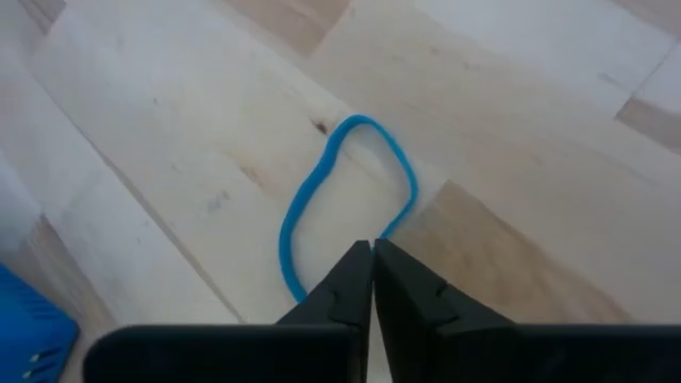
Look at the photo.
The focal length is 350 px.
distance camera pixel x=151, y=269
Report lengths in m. Roughly 0.151m from the viewpoint.
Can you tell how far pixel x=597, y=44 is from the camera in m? It's 0.108m away.
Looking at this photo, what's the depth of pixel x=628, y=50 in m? Its depth is about 0.105m.
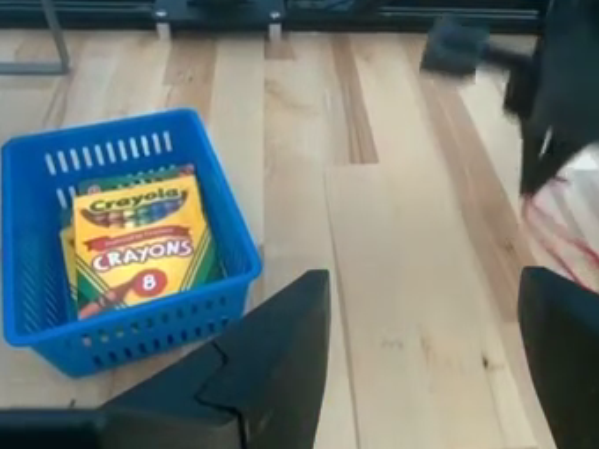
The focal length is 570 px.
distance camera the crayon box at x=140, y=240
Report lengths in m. Roughly 0.333m from the viewpoint.
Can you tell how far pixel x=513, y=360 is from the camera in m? It's 0.313m away.
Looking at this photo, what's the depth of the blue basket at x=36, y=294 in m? Its depth is about 0.308m.
